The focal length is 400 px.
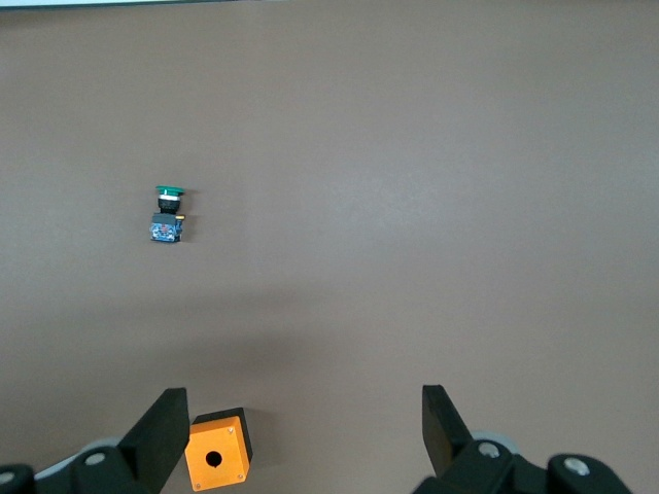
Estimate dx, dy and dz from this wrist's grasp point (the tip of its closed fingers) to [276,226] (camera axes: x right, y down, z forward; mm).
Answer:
(-71, -92, 425)

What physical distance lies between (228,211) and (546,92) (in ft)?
1.664

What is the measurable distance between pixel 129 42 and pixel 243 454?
0.609 metres

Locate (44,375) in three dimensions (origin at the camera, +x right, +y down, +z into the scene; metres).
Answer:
(-0.425, 0.187, 0.584)

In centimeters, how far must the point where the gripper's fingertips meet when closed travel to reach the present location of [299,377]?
45.3

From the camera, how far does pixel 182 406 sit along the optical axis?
0.146 metres

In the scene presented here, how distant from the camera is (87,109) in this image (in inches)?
22.68

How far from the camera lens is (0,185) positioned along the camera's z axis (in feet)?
1.887

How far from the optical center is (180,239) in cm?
58.6

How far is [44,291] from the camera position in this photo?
0.581 meters

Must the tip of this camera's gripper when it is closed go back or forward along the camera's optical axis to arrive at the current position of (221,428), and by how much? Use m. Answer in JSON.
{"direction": "forward", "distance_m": 0.369}

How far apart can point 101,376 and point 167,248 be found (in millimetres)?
214

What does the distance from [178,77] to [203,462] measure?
1.779 ft

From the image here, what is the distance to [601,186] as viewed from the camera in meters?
0.599

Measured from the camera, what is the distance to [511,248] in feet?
1.964

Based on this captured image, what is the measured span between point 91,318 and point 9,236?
16.8 centimetres

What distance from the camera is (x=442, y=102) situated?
58.9 centimetres

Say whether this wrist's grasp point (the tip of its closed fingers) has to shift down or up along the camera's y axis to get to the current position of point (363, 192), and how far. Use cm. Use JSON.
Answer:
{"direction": "up", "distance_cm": 14.2}

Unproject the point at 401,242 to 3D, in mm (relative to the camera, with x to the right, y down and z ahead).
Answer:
(103, -9, 594)

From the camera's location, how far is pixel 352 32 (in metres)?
0.583

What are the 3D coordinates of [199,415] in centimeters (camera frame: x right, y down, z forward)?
(-19.8, 24.9, 59.2)

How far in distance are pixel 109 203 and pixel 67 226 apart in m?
0.071
